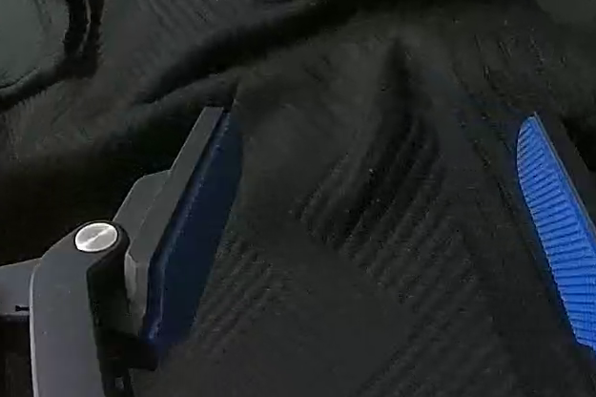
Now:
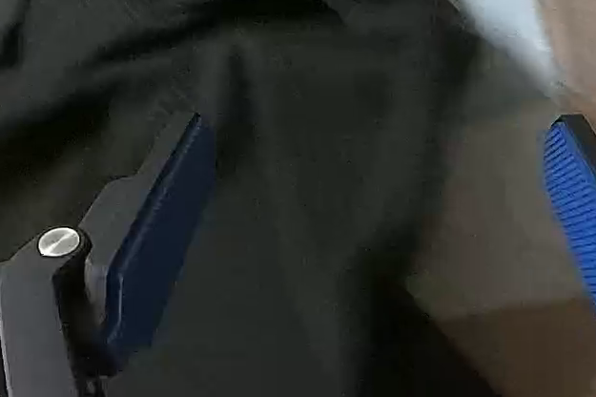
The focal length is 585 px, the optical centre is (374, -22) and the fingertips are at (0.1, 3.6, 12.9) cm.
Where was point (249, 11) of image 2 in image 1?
out of view
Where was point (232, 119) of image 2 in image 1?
[393, 141]
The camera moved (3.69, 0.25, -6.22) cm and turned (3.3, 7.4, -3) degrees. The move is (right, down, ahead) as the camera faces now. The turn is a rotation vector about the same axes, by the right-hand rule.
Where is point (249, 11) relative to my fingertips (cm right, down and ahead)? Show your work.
In image 1: out of view, so can't triangulate
Depth ≈ 27.3 cm
Right of the camera = (x - centre x) · depth / focal length = (249 - 374) · 27.3 / 585 = -5.8 cm
Down from the camera = (y - centre y) · depth / focal length = (11 - (-22)) · 27.3 / 585 = 1.5 cm
Offset = (right, down, depth) - fingertips = (-5.8, 1.5, 27.3) - (0.1, 3.6, 12.9) = (-5.9, -2.1, 14.4) cm
Between the fingers? no
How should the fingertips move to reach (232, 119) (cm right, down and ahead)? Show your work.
In image 1: (393, 141)
Lens distortion: too large to triangulate
Depth ≈ 22.7 cm
Right of the camera ≈ -5.7 cm
Down from the camera ≈ 5.7 cm
Offset = (right, down, depth) - fingertips = (-5.7, 5.7, 22.7) - (0.1, 3.6, 12.9) = (-5.8, 2.1, 9.8) cm
Between the fingers? no
